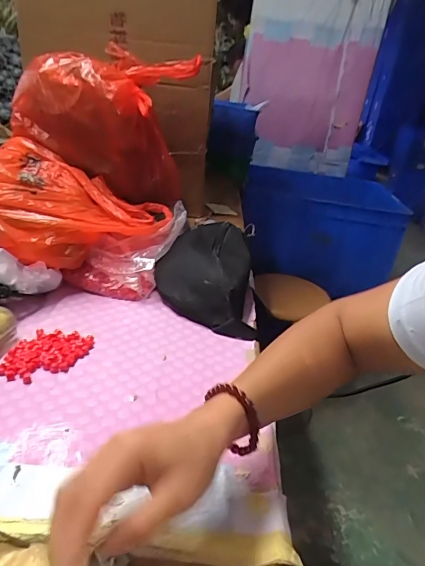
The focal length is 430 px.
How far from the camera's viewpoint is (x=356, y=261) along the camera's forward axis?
5.517 ft

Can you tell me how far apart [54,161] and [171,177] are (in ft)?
0.877

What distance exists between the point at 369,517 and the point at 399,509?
0.134 m

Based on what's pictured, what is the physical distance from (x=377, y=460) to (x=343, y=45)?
204.6 cm

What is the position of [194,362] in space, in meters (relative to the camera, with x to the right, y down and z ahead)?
(-0.021, 0.096, 0.515)

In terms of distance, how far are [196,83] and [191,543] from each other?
2.970 feet

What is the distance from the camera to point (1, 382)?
0.446m

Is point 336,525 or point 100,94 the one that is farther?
point 336,525

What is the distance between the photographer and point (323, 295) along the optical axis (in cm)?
161.2

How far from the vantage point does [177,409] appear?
0.441 m

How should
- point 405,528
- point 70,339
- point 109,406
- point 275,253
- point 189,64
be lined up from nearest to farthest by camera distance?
point 109,406 → point 70,339 → point 189,64 → point 405,528 → point 275,253

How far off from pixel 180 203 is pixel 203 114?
11.34 inches

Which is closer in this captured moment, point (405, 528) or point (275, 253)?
point (405, 528)

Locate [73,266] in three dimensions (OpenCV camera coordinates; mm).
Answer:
(-203, -25, 620)

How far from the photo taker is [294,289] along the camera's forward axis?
158.1 centimetres

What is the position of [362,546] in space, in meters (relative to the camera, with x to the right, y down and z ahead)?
(0.395, 0.695, 1.122)

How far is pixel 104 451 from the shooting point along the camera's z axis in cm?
26.1

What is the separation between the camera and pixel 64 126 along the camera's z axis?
778 millimetres

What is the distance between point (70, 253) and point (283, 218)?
3.644 feet

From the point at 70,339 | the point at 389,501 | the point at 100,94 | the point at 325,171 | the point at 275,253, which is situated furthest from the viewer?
the point at 325,171

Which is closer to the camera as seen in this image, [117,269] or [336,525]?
[117,269]

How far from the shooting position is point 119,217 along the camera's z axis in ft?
2.283

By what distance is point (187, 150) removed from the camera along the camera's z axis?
0.948m
